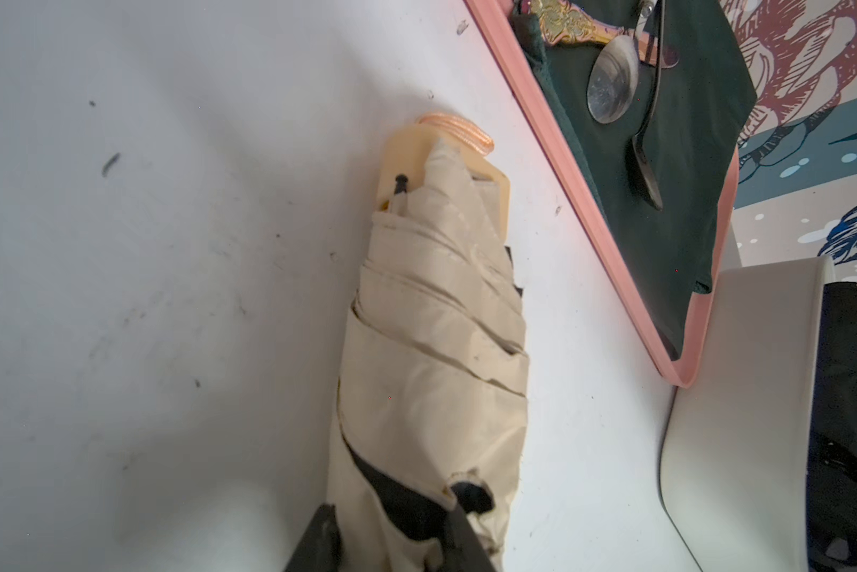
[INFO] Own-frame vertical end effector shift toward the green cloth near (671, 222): up
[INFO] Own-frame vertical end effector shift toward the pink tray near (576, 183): up
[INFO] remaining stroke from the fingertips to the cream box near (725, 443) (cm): 13.0
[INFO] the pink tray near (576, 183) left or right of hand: right
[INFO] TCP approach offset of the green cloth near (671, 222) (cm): 21.0
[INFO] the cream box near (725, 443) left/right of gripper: right
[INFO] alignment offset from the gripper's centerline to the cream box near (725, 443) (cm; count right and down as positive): [24.4, 10.8]
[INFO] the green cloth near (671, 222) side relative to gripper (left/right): right
